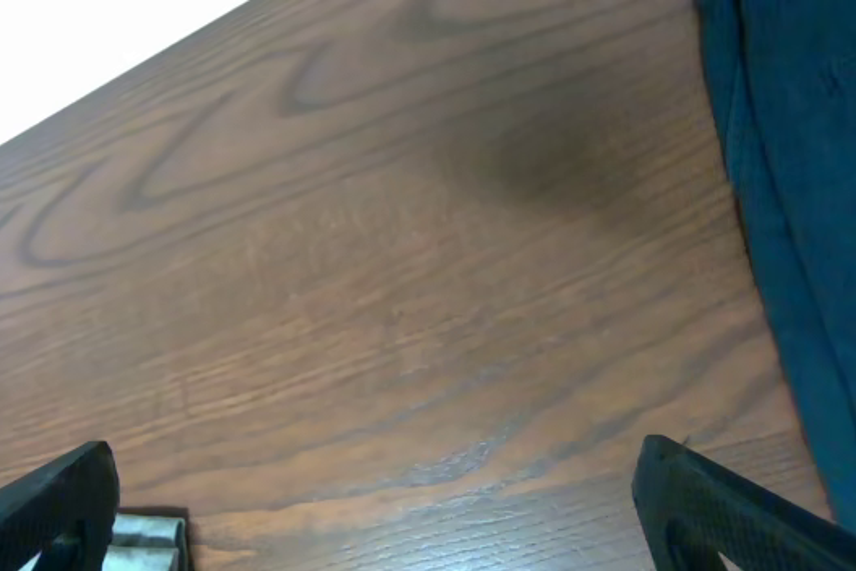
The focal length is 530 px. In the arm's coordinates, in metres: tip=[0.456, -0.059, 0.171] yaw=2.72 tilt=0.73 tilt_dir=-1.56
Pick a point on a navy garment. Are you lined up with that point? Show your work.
Navy garment: pixel (800, 54)
Where the gripper would land if it went straight down: (500, 436)
Gap right in the image: about 0.141 m
Gap up in the image: about 0.167 m
Image right, in the arm's axes = (cos(yaw), sin(yaw)) = (cos(2.72), sin(2.72)) = (-0.912, 0.409)
Image up, in the arm's axes = (-sin(yaw), cos(yaw)) = (-0.409, -0.912)
Move = gap right * image right + gap up * image up = 0.141 * (-0.912, 0.409) + 0.167 * (-0.409, -0.912) = (-0.197, -0.095) m
New position = tip + move = (0.456, -0.059) + (-0.197, -0.095) = (0.259, -0.154) m
Distance to move = sqrt((-0.197)^2 + (-0.095)^2) = 0.219 m
Lined up (within 0.02 m)? 0.219 >= 0.02, so no
